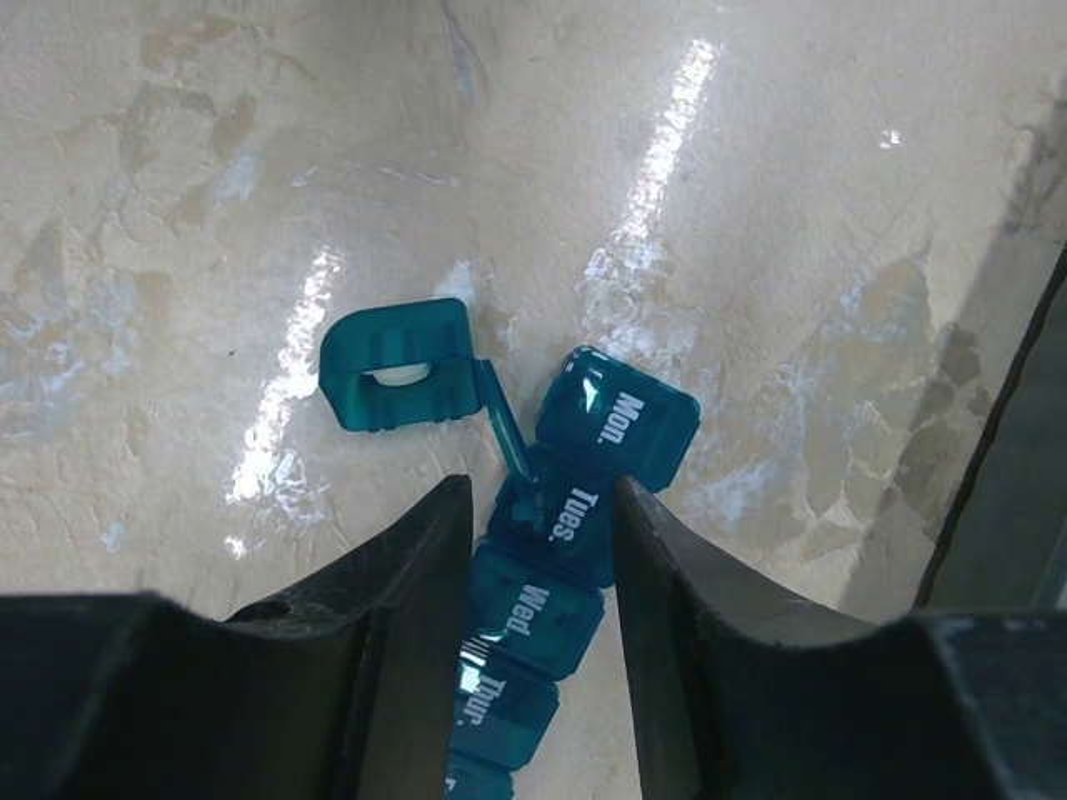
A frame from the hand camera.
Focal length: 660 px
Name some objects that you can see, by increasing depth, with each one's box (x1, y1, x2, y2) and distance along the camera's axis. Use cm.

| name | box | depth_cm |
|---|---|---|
| teal weekly pill organizer | [320, 298, 700, 800] | 17.4 |
| white pill | [368, 363, 432, 387] | 17.5 |

